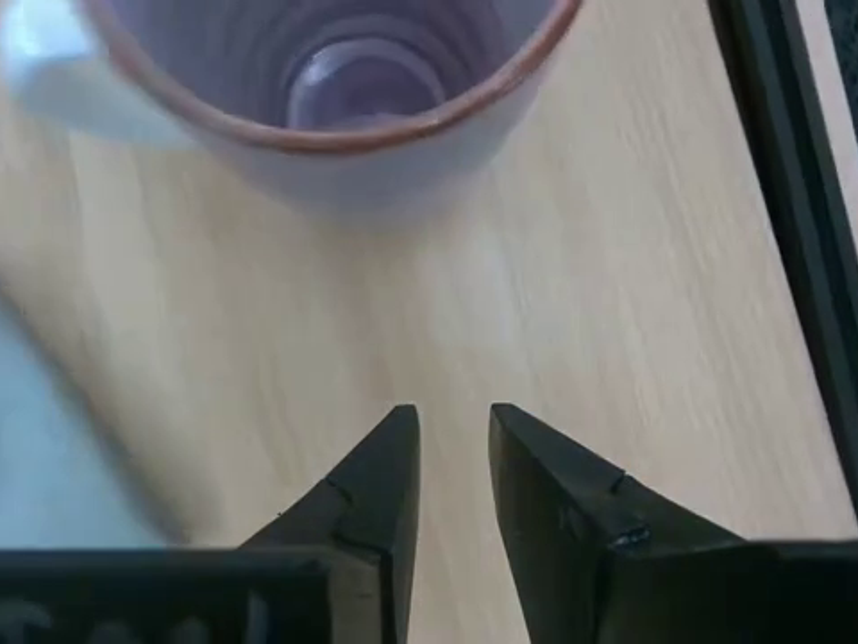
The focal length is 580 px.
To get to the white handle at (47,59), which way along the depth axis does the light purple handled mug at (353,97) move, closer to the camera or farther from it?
Closer.

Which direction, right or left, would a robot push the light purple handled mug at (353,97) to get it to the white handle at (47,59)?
Left.

